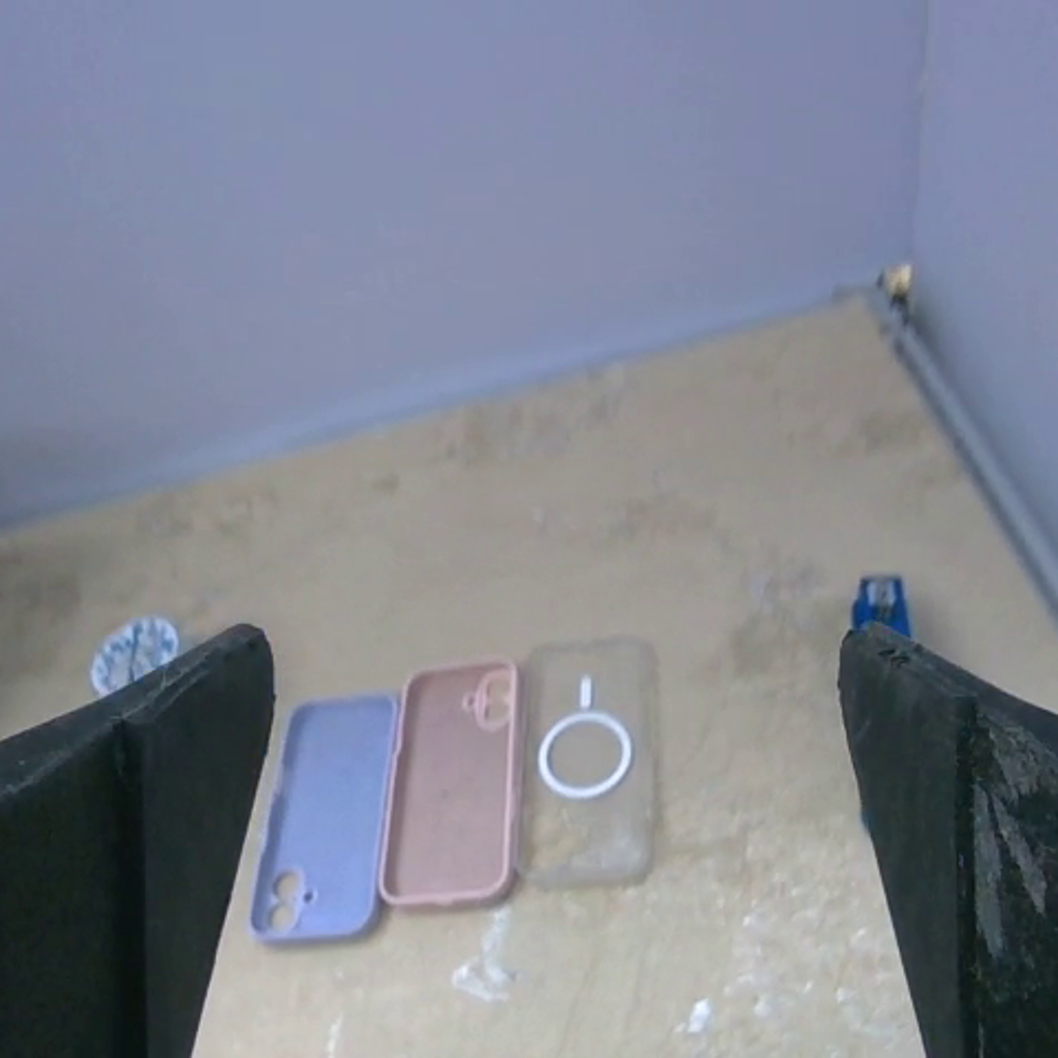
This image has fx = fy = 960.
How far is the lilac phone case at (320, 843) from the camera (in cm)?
59.5
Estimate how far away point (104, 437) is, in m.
0.801
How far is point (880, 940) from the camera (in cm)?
45.9
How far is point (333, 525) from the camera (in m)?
0.733
